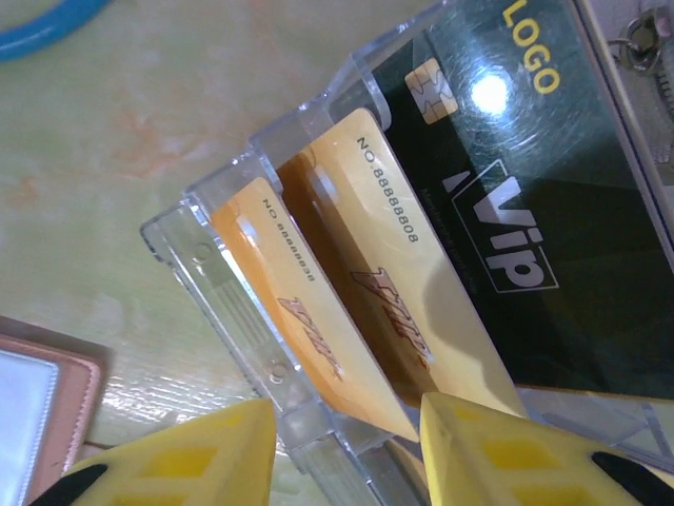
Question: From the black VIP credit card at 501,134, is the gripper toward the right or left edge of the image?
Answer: left

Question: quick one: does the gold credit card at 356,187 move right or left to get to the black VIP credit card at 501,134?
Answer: right

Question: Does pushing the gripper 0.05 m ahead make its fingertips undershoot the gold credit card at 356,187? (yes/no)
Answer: No

